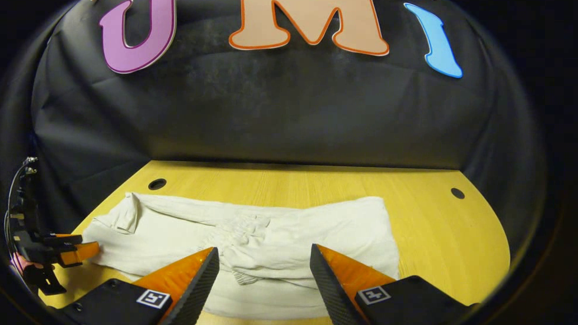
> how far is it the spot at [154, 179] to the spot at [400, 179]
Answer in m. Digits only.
0.71
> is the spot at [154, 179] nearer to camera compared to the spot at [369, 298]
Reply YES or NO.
NO
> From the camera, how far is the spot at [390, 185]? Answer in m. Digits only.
0.44
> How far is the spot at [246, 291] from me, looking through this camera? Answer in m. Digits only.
0.20
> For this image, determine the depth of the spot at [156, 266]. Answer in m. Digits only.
0.20
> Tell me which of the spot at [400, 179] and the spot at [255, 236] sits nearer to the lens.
spot at [255, 236]
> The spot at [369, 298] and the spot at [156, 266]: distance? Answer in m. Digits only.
0.30
